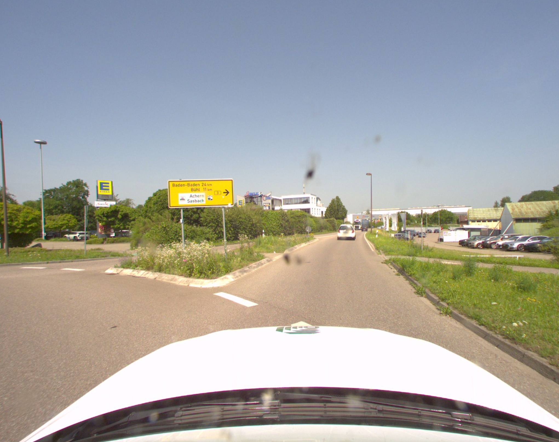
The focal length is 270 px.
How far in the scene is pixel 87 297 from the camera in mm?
6312

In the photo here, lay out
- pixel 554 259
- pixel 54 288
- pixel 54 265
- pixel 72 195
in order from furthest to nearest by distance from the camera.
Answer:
pixel 72 195
pixel 54 265
pixel 554 259
pixel 54 288

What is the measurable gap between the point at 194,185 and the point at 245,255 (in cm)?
351

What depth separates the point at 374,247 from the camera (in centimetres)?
1736

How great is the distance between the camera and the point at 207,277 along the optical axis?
24.6 ft

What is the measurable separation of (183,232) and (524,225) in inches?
2202

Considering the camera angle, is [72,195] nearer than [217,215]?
No

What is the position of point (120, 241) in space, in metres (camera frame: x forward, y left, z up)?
(36.43, 21.02, -2.72)

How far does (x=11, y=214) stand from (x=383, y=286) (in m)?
30.0

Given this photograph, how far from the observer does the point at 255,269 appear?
9453 millimetres

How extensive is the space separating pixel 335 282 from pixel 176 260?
198 inches

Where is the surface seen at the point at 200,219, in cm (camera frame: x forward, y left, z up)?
(2665, 772, 17)

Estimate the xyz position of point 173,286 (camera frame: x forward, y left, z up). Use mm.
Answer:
(7347, 2849, -1748)

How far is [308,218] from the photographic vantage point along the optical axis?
43851mm

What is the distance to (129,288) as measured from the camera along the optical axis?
7187mm

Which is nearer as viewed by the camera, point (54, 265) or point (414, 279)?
point (414, 279)

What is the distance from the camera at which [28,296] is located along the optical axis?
6.76 m

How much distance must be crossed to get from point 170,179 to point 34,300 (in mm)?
5932

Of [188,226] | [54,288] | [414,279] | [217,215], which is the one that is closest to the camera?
[414,279]

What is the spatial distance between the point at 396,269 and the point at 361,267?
1159 mm

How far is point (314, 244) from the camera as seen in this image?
19510 mm

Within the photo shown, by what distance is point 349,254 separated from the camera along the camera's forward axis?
42.7 ft

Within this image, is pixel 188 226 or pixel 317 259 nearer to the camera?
pixel 317 259
